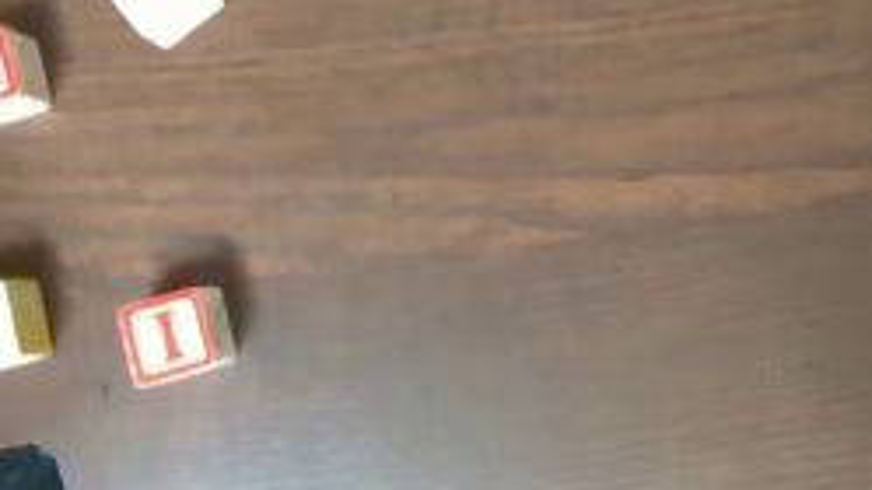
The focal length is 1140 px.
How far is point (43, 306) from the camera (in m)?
0.445
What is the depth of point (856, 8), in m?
0.474
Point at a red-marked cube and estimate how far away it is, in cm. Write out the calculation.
Position in the image: (176, 334)
Edges: (165, 294), (186, 375)
Size in the image = √((186 - 165)² + (375 - 294)²) = 84 px
Physical size ≈ 3.1 cm
Depth = focal length × physical size / size in the image = 1140 × 3.1 / 84 = 42.1 cm
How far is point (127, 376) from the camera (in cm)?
44.2
